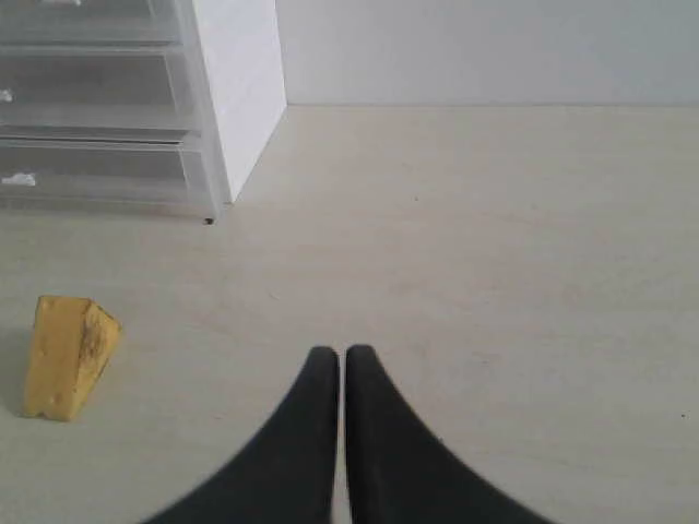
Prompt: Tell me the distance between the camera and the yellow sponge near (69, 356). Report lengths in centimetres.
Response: The camera is 31.9 cm from the yellow sponge near (69, 356).

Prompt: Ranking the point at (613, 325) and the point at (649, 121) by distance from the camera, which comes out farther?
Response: The point at (649, 121) sits farther back.

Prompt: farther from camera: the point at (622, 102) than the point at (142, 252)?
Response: yes

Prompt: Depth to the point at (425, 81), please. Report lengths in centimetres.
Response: About 64.4 cm from the camera.

